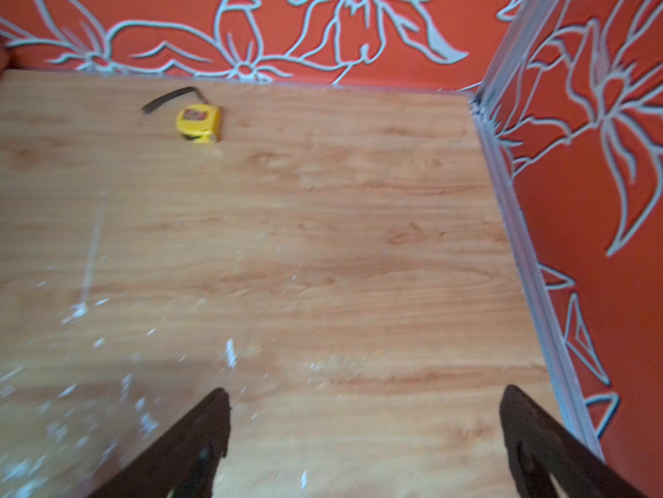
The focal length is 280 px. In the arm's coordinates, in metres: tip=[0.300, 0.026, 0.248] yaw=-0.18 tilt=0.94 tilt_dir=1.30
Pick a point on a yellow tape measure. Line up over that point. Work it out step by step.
Yellow tape measure: at (199, 123)
Where the gripper would land: (342, 398)
Offset right in the image ≈ -0.224 m
Offset up in the image ≈ 0.330 m
Image right, in the arm's axes = (cos(yaw), sin(yaw)) = (cos(-0.18), sin(-0.18)) = (0.984, -0.179)
Image up, in the arm's axes = (-sin(yaw), cos(yaw)) = (0.179, 0.984)
Move = offset right × image right + offset up × image up = -0.224 × (0.984, -0.179) + 0.330 × (0.179, 0.984) = (-0.161, 0.365) m
Target = tip + move = (0.300, 0.026) + (-0.161, 0.365) = (0.139, 0.391) m
Distance to move = √((-0.161)² + 0.365²) = 0.399 m
Lined up before the move (within 0.02 m)? 0.399 ≥ 0.02, so no
